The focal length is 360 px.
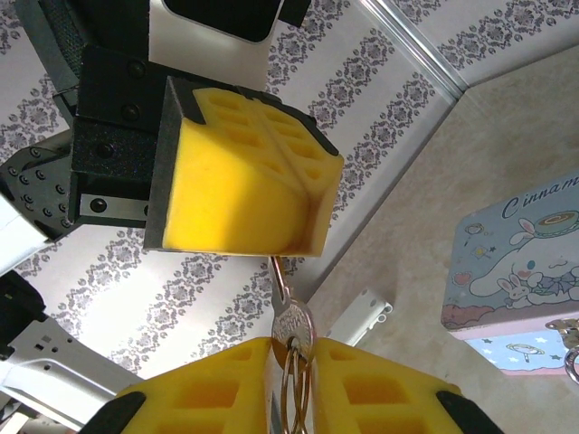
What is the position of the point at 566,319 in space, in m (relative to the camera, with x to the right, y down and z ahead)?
(0.169, 0.060, 0.214)

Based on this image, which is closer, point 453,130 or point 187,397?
point 187,397

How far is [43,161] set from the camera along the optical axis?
8.92 inches

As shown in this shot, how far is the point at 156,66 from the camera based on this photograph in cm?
12.8

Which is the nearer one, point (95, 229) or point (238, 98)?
point (238, 98)

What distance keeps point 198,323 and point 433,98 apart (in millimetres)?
713

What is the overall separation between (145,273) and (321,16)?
2.074 feet

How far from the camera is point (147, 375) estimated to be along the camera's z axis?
28.60 inches

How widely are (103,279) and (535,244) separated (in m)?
0.698

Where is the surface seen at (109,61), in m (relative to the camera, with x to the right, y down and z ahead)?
(-0.062, -0.056, 0.122)

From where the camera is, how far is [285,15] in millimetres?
145

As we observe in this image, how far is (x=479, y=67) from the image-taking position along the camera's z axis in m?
0.707

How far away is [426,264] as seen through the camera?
479 mm

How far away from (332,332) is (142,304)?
0.409 metres

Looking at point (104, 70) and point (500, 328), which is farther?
point (500, 328)

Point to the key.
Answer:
(291, 324)

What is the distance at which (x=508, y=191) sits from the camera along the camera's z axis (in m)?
0.440

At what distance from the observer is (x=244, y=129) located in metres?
0.097
